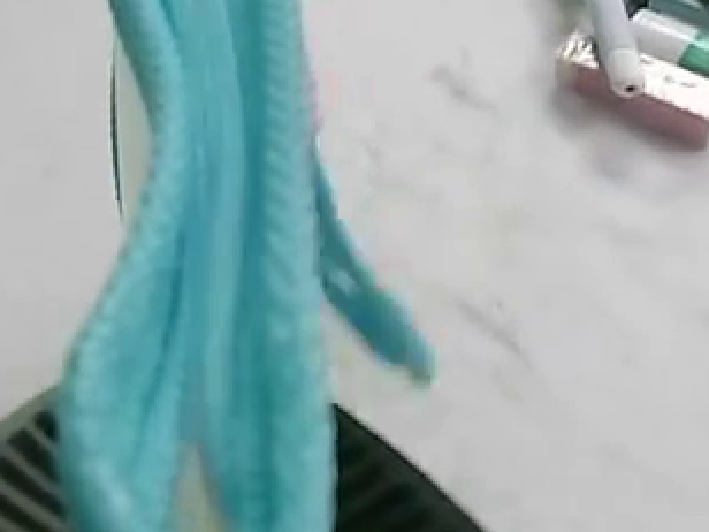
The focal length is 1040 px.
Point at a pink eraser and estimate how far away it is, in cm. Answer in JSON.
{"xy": [680, 104], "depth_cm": 33.6}
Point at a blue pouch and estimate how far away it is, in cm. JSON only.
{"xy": [199, 351], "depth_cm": 10.8}
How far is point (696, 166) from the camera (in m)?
0.33
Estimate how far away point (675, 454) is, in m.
0.28
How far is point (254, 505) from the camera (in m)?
0.10
